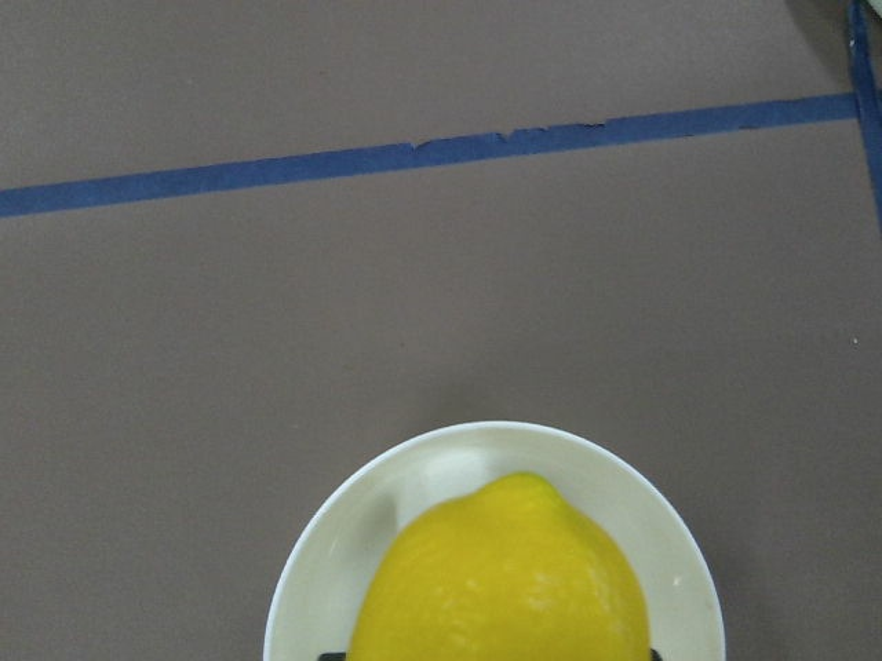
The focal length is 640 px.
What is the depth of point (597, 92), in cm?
22.8
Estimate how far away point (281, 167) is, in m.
0.224
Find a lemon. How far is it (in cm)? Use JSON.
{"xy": [500, 574], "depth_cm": 15.7}
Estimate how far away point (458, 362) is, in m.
0.218
